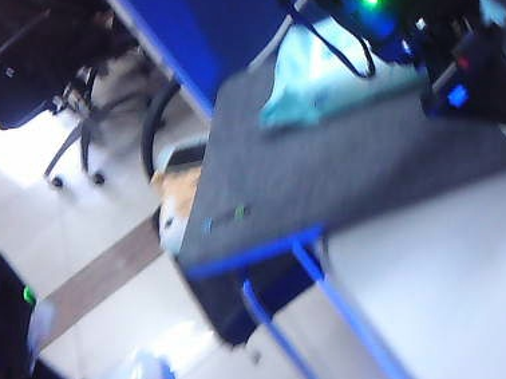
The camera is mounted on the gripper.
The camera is 30.1 centimeters above the work surface.
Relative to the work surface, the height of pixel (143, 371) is 0.0 centimeters.
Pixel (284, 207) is 2.0 centimeters above the work surface.
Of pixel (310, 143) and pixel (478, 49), pixel (478, 49) is higher.
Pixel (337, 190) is 2.0 centimeters above the work surface.
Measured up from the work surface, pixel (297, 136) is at 2.2 centimeters.
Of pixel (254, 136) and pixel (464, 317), pixel (464, 317) is lower.
